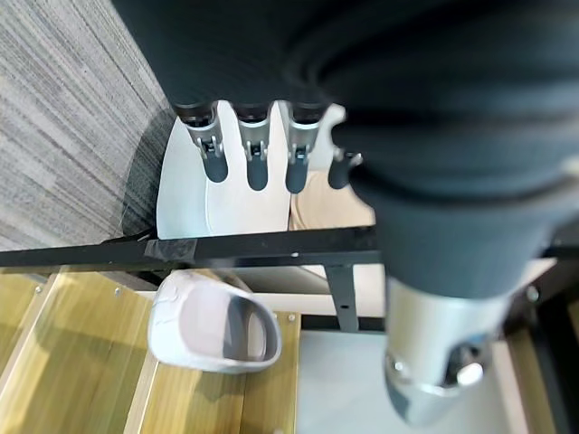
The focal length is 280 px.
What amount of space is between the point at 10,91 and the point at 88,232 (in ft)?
0.917

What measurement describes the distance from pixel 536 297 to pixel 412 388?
10.20 inches

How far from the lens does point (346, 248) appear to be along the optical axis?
0.204 m

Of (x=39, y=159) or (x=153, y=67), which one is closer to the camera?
(x=153, y=67)

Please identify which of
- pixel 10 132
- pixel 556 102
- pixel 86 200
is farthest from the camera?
pixel 86 200

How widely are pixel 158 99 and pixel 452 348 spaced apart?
0.938 metres

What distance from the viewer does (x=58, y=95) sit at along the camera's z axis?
0.547m

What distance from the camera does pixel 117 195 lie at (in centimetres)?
66.4

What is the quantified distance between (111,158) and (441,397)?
0.770 meters

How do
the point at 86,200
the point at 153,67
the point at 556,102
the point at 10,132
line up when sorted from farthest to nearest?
1. the point at 86,200
2. the point at 10,132
3. the point at 153,67
4. the point at 556,102

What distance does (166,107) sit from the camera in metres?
0.824

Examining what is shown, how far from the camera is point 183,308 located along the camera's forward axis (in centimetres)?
22.0

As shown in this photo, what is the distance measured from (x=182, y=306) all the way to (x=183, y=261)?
0.039 meters

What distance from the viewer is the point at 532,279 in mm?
256

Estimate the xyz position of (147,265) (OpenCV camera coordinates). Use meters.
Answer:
(-0.131, 0.028, 0.247)

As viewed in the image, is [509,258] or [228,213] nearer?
[509,258]

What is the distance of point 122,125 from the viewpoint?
68.1 cm

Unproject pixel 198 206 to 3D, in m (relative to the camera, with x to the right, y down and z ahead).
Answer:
(-0.204, -0.057, 0.586)

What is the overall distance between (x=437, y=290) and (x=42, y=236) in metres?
0.678

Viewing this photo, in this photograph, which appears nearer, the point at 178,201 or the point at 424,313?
the point at 424,313

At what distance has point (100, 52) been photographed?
63.0cm

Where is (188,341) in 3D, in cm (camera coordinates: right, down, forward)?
(-8.6, 8.6, 22.4)

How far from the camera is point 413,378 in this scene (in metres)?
0.093
